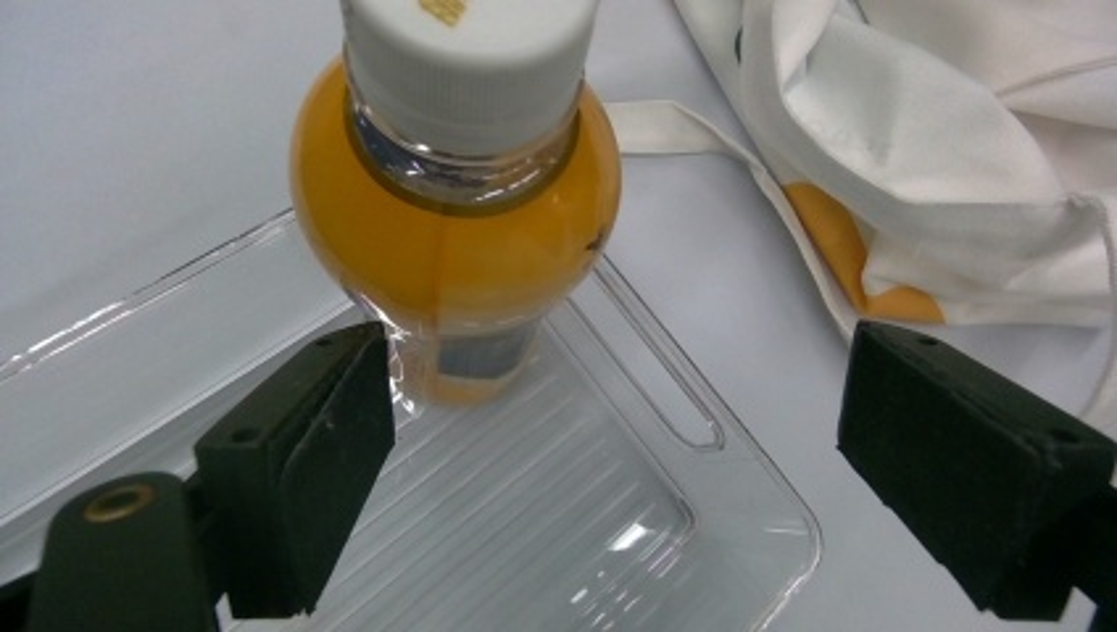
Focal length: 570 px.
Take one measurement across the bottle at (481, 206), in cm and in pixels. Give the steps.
Actual size ~ 5.8 cm
Edges: (296, 206), (617, 206)
Size in pixels = 617 - 296 = 321 px
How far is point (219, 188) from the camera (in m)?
0.225
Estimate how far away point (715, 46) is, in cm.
27.7
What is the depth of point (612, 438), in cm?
22.9
